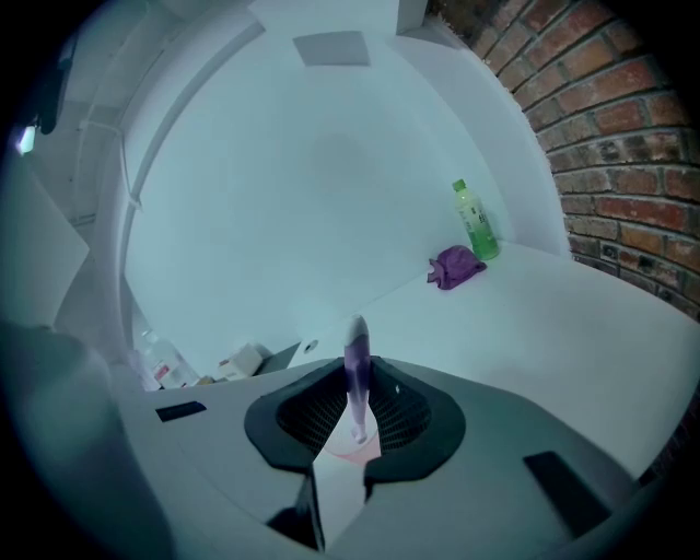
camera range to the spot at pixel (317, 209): 483 mm
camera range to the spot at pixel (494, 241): 324 mm
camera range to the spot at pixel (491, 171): 268 mm
